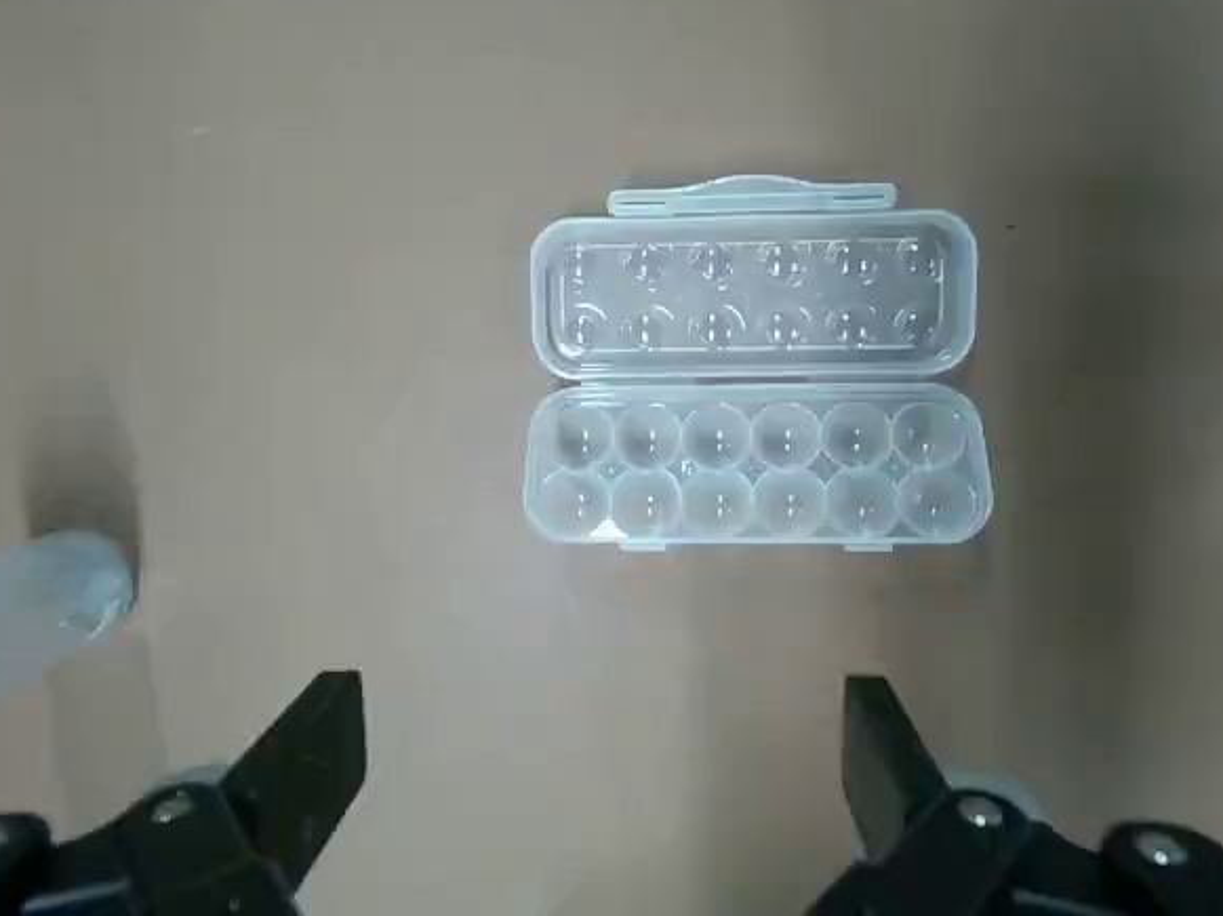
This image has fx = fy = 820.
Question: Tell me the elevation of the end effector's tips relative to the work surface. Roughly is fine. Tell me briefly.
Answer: The tips are 44 centimeters up.

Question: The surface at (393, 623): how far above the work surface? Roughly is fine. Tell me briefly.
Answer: It's 0 centimeters up.

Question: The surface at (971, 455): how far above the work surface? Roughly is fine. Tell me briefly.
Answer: It's 2 centimeters up.

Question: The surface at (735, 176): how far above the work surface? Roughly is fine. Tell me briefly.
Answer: It's 3 centimeters up.

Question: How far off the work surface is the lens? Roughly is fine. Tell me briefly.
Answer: It's 59 centimeters up.

